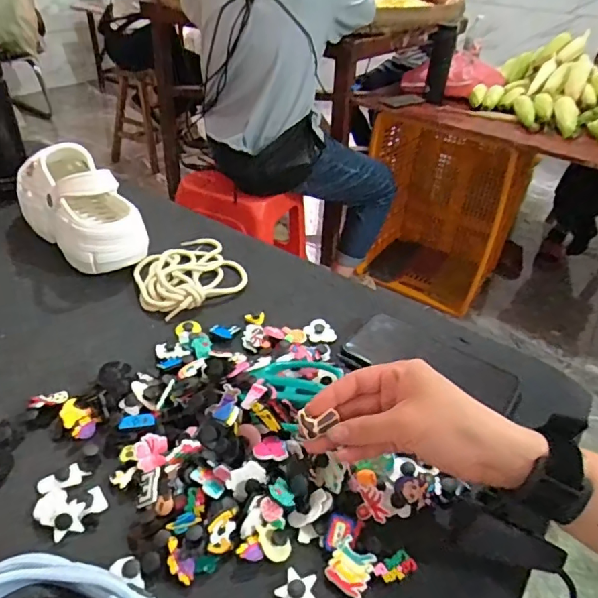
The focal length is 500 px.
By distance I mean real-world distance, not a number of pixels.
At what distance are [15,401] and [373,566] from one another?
33.5 centimetres

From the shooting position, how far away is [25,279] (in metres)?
0.588

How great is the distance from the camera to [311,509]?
1.181ft

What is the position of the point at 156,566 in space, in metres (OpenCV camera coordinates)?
(-0.095, 0.178, 0.331)

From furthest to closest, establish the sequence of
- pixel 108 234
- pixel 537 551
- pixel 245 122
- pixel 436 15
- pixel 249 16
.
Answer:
1. pixel 436 15
2. pixel 245 122
3. pixel 249 16
4. pixel 108 234
5. pixel 537 551

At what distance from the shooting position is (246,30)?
1181 millimetres

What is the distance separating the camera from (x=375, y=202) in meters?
1.664

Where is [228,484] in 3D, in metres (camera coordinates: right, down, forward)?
(-0.051, 0.133, 0.357)

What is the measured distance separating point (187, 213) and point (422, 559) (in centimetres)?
51.8

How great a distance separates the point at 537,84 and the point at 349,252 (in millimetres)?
831

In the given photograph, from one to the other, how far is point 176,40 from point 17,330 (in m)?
1.952

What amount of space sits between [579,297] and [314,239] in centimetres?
130.2

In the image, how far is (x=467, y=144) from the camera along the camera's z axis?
5.426ft

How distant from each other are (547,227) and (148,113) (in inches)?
83.65

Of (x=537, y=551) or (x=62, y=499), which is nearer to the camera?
(x=537, y=551)

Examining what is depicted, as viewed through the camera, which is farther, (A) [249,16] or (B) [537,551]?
(A) [249,16]

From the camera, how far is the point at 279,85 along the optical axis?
1.257m

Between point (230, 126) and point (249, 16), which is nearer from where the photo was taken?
point (249, 16)

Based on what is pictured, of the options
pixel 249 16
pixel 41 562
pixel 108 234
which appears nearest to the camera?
pixel 41 562

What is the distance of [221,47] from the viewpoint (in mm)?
1242

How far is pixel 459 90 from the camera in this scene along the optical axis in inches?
67.00

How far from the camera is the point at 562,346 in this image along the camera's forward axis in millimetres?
1682

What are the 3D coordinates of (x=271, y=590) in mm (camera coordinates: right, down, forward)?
(-18, 192, 327)
